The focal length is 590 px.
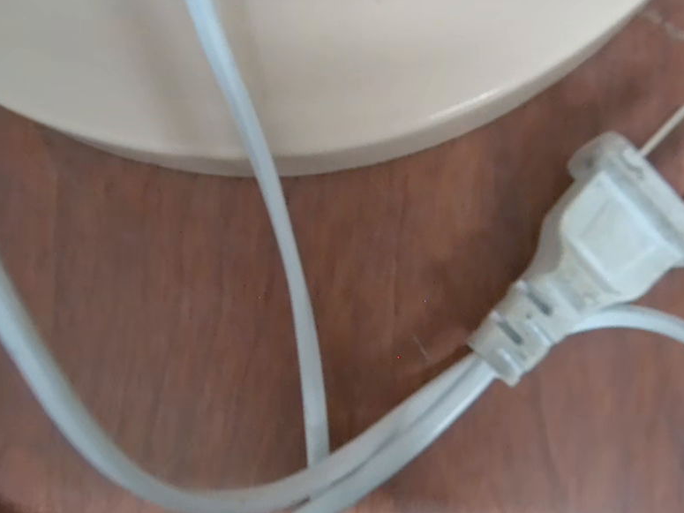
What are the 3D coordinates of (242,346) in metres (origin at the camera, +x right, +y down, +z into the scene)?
(-0.021, 0.019, 0.131)

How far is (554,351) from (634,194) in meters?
0.036

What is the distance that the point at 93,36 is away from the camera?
11.0 centimetres

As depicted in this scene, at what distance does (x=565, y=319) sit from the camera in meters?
0.112

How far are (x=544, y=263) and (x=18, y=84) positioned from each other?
102 mm

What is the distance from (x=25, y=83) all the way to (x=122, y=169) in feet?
0.084

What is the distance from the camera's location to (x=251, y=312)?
13.1 cm

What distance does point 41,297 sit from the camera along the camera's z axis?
0.135 metres

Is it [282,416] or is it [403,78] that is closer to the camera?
[403,78]

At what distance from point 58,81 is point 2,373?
0.209 ft

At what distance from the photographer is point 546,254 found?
4.47 inches

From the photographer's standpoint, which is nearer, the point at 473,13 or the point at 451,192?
the point at 473,13

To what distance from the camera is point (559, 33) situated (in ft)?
0.342

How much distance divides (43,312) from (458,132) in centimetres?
9.7

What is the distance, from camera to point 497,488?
0.412 feet

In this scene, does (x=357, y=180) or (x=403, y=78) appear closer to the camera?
(x=403, y=78)

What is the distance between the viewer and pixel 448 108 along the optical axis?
10.8 cm

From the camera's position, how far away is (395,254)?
0.417 feet

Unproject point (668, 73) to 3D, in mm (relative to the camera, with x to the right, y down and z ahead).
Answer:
(69, -36, 121)

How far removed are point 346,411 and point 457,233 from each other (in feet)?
0.142

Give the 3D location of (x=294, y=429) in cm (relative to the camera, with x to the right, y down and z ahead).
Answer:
(-1.0, 3.6, 13.0)
